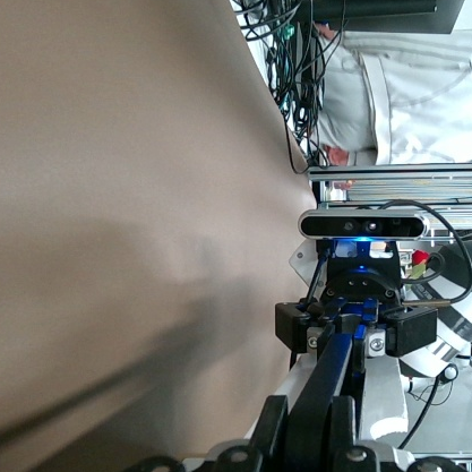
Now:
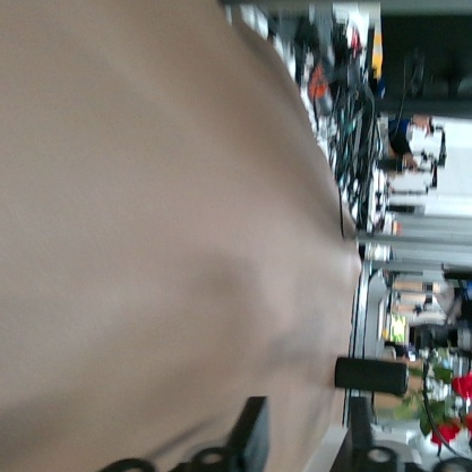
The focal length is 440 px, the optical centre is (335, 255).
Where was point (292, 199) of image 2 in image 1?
[223, 105]
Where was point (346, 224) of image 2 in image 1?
[296, 155]
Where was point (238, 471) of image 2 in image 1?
on the gripper
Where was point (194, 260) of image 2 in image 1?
[76, 140]
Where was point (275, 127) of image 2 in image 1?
[188, 2]
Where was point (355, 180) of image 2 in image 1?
[302, 108]
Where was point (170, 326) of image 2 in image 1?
[45, 223]
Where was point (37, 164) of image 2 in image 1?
out of view
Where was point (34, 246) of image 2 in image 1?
out of view
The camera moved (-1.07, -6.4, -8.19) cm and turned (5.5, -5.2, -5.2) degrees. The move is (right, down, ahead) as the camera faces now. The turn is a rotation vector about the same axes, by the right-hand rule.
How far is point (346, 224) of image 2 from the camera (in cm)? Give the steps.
Match in image 1: (296, 155)
Lens distortion: small
Corrected for the turn = (296, 155) rotated by (-5.5, 5.2, 5.2) degrees = (343, 198)
Shift in y = 198 - 224 = -26 px
Pixels from centre = 198 - 255 = -57 px
Depth = (focal length * move down - pixels from centre * move ahead) / shift = (440 * (-6.4) - (-57) * (-8.19)) / (-26) = (-2816 - 466.83) / (-26) = -3282.83 / (-26) = 126.3 cm
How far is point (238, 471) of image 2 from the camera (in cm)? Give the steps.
Match in image 1: it moves with the camera, so can't triangulate
Depth ≈ 11.6 cm
